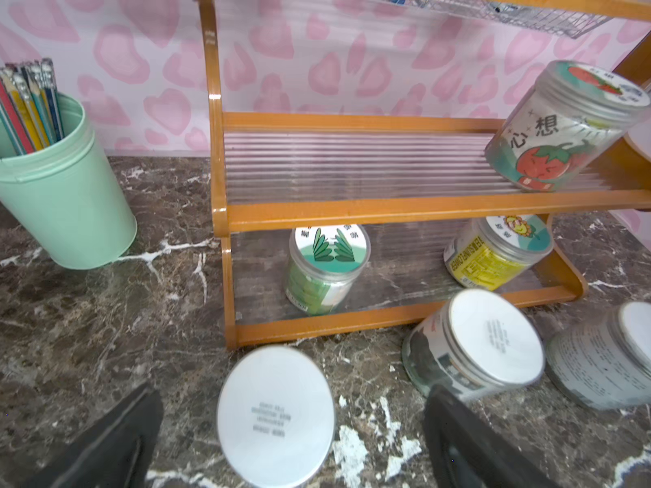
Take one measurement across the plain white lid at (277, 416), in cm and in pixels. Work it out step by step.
Real size ≈ 8.2 cm
Edges: (217, 416), (334, 416)
Size in the image = 334 - 217 = 117 px
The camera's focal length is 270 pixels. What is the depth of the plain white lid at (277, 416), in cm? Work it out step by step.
Distance from the camera = focal length * real size / size in the image = 270 * 8.2 / 117 = 18.9 cm
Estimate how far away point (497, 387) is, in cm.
23.3
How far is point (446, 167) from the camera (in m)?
0.285
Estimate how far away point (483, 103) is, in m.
0.515
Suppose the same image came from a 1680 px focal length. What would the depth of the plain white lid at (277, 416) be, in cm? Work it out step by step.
Distance from the camera = focal length * real size / size in the image = 1680 * 8.2 / 117 = 117.7 cm
